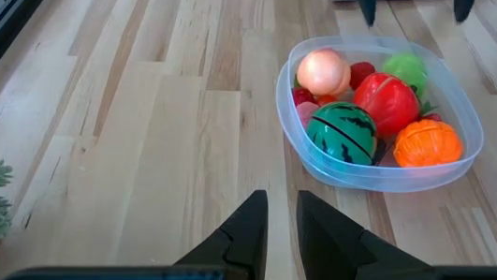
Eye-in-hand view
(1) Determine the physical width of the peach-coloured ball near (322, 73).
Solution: 0.052 m
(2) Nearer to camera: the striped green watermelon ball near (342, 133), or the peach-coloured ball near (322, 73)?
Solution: the striped green watermelon ball
